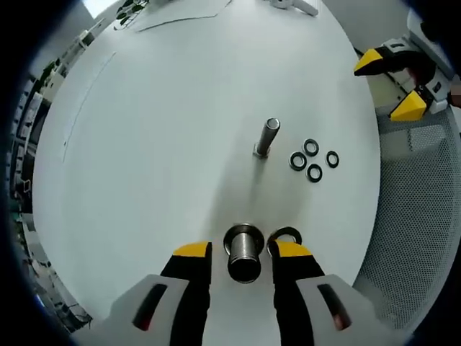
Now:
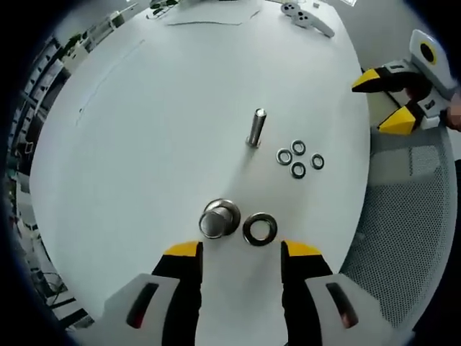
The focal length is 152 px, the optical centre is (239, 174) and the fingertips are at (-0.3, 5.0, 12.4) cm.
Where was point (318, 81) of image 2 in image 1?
[314, 67]
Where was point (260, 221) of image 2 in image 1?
[284, 235]
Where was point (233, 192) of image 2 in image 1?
[250, 210]
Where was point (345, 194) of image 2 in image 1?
[362, 189]
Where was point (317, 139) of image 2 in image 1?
[325, 134]
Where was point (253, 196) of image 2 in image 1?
[273, 211]
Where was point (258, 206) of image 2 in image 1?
[279, 220]
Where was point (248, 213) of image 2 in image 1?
[270, 229]
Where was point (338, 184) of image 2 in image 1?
[354, 180]
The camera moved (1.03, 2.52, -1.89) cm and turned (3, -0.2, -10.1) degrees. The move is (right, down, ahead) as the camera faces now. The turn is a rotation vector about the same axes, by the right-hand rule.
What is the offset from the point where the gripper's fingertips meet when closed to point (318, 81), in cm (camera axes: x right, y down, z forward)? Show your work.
Same point in image 1: (314, 67)
Lens distortion: too large to triangulate
Depth by eye ≈ 19.6 cm
Right of the camera ≈ 13.4 cm
Down from the camera ≈ -15.7 cm
From the fingertips = (right, down, depth) - fingertips = (13.4, -15.7, 19.6) - (-0.3, 5.0, 12.4) = (13.7, -20.7, 7.2) cm
Would the fingertips close on that exact spot? no
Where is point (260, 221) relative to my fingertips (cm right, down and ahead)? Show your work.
Same point in image 1: (284, 235)
Lens distortion: too large to triangulate
Depth by eye ≈ 15.4 cm
Right of the camera ≈ 2.3 cm
Down from the camera ≈ 4.9 cm
From the fingertips = (right, down, depth) - fingertips = (2.3, 4.9, 15.4) - (-0.3, 5.0, 12.4) = (2.6, -0.1, 3.0) cm
Would the fingertips close on that exact spot? no
